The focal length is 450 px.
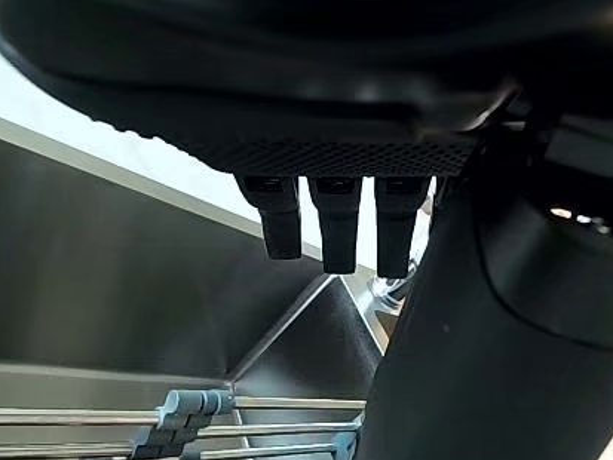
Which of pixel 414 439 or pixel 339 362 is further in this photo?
pixel 339 362

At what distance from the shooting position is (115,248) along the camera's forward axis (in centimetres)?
36.6

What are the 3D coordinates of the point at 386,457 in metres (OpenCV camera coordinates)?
(0.016, 0.045, 0.085)

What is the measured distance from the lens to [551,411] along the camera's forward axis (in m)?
0.06

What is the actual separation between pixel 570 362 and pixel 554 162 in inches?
1.16

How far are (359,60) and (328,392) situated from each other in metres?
0.44

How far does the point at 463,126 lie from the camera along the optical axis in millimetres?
59

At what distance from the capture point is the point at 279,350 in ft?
1.69

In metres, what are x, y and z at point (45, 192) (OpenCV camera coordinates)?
(-0.164, -0.023, 0.319)

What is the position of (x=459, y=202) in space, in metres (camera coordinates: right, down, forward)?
(0.024, -0.004, 0.068)

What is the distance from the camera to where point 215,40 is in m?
0.05

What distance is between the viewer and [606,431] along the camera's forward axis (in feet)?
0.22

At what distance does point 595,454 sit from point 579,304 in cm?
3.2

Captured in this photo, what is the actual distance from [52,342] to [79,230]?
0.11 meters

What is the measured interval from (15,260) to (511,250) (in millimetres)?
357

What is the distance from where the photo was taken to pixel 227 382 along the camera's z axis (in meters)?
0.54

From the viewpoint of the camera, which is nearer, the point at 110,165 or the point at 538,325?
the point at 538,325

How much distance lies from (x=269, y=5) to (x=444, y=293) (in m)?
0.05

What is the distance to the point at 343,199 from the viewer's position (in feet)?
0.46

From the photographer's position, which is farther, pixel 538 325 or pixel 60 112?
pixel 60 112

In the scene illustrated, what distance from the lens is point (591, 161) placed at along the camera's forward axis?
57mm

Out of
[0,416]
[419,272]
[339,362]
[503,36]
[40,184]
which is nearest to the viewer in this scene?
[503,36]

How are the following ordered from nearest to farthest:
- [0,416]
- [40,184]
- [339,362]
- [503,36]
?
1. [503,36]
2. [0,416]
3. [40,184]
4. [339,362]
